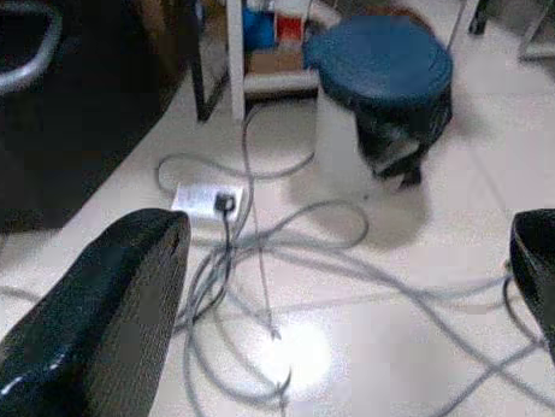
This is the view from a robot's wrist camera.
What's the distance to the point at (x=396, y=146) from the camera position?
=> Roughly 834 mm
hey which is further back, the point at (x=330, y=180) or the point at (x=381, y=46)
=> The point at (x=330, y=180)
Along the viewing direction, how far away is the point at (x=182, y=92)?
=> Roughly 1198 mm
Compute the depth of the point at (x=400, y=213) in camera coordinates.
=> Roughly 980 mm
